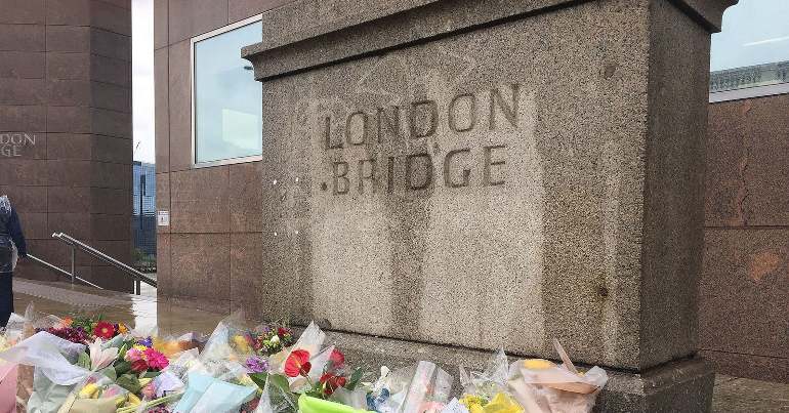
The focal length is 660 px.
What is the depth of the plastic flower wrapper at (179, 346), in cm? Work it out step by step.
Edge pixels: (153, 346), (206, 339)
Physical size ≈ 30.3 cm
Size in the image = sqrt((206 - 153)^2 + (346 - 339)^2) = 53 px
Distance from the camera = focal length * physical size / size in the image = 660 * 30.3 / 53 = 377.3 cm
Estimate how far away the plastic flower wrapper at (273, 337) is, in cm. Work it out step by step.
Edge pixels: (253, 347), (292, 330)
Physical size ≈ 23.0 cm
Size in the image = sqrt((292 - 253)^2 + (347 - 330)^2) = 43 px
Distance from the camera = focal length * physical size / size in the image = 660 * 23.0 / 43 = 353.0 cm
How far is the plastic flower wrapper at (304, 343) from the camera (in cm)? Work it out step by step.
Edge pixels: (272, 369), (320, 327)
Physical size ≈ 30.7 cm
Size in the image = sqrt((320 - 272)^2 + (369 - 327)^2) = 64 px
Distance from the camera = focal length * physical size / size in the image = 660 * 30.7 / 64 = 316.6 cm
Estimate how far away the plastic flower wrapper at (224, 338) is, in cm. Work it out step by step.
Edge pixels: (201, 352), (254, 352)
Physical size ≈ 27.3 cm
Size in the image = 254 - 201 = 53 px
Distance from the camera = focal length * physical size / size in the image = 660 * 27.3 / 53 = 340.0 cm
